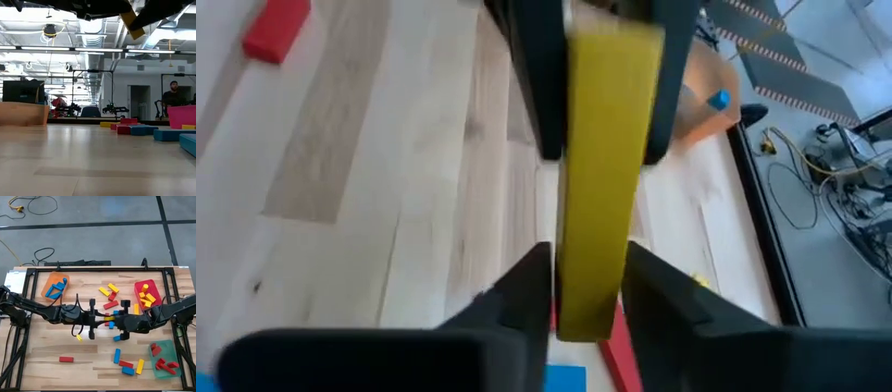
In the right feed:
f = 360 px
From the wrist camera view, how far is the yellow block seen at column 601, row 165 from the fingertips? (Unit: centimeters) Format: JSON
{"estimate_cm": 4.8}
